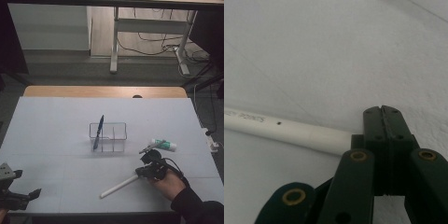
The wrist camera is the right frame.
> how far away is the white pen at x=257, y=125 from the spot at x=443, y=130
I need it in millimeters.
110 millimeters
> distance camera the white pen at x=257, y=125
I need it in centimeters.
13.3 centimeters
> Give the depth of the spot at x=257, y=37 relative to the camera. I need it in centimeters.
14.5 centimeters
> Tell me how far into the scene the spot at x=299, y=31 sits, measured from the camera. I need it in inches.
5.4 inches
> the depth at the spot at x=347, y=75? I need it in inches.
4.8 inches
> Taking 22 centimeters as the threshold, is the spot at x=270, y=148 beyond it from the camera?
No
